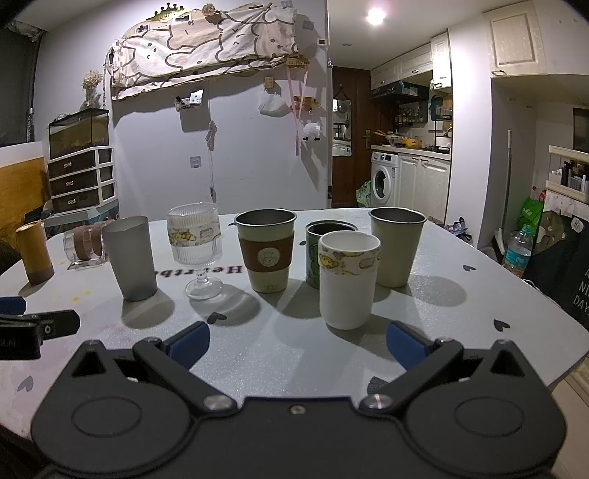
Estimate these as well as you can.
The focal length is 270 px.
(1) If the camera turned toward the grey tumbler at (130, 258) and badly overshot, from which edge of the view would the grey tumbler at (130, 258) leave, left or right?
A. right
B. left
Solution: A. right
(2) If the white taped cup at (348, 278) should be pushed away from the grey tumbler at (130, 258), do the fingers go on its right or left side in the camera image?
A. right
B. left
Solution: B. left
